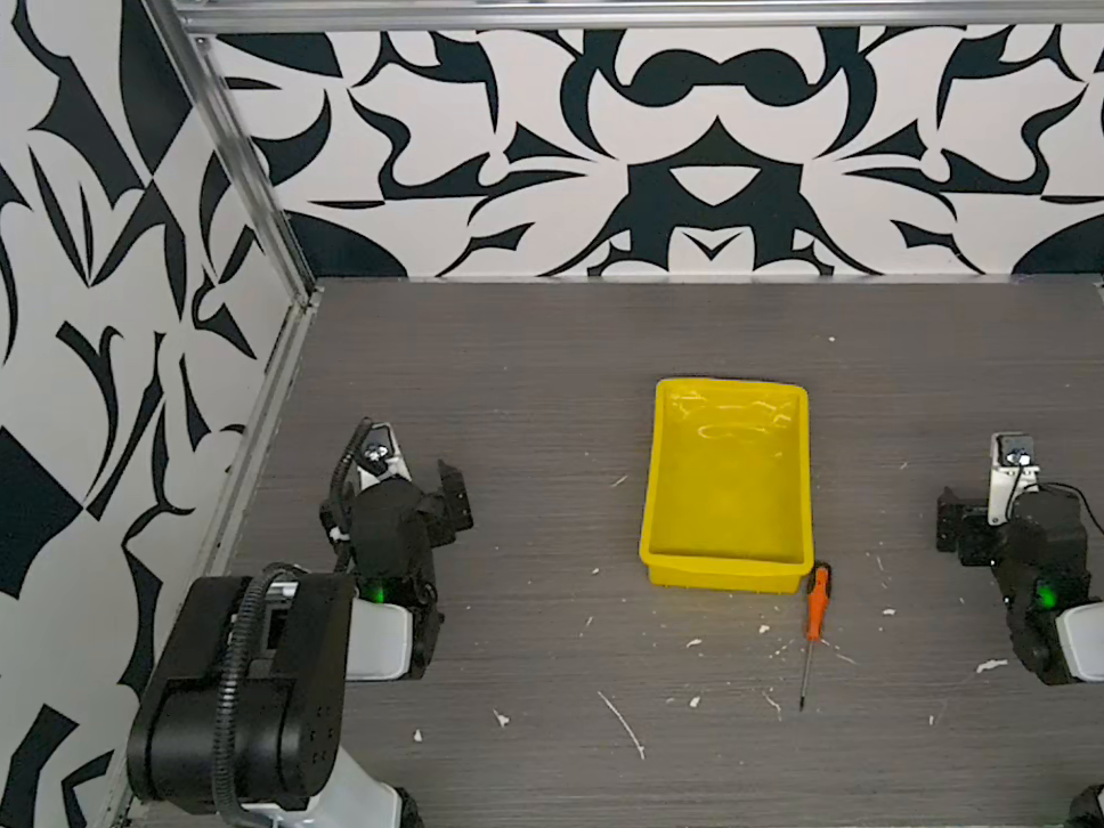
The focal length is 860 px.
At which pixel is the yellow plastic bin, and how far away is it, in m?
(727, 502), 1.018 m
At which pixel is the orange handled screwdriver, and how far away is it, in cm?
(820, 576), 92.7 cm
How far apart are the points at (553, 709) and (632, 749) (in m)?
0.09
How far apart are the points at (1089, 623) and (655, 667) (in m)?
0.42
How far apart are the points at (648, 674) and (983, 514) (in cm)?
37.6
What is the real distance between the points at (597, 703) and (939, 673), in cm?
34.8
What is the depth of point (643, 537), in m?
0.90
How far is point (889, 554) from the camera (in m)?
0.97
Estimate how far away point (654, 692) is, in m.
0.87
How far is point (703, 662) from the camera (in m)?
0.89
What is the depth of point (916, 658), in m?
0.89
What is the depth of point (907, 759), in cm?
83.4
